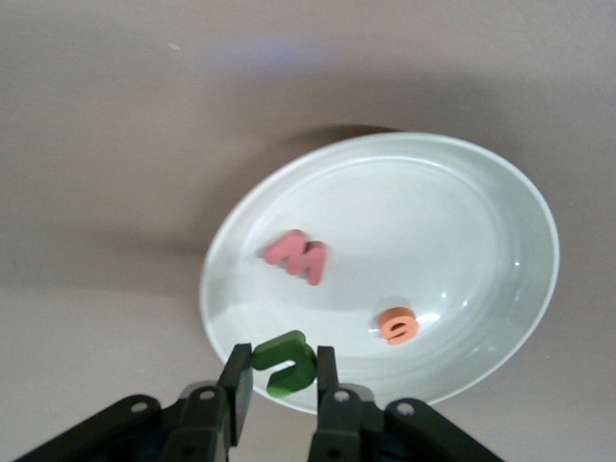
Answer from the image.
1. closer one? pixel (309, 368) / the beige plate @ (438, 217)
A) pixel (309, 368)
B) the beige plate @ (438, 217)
A)
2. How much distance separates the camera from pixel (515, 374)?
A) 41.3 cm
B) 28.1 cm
B)
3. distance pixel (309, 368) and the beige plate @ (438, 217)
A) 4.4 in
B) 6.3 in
A)
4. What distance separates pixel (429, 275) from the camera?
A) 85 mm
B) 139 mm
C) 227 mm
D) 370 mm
C)
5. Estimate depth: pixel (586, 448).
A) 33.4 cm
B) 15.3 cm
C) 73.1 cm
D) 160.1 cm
A)
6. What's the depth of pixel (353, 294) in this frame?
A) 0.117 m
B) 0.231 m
B)
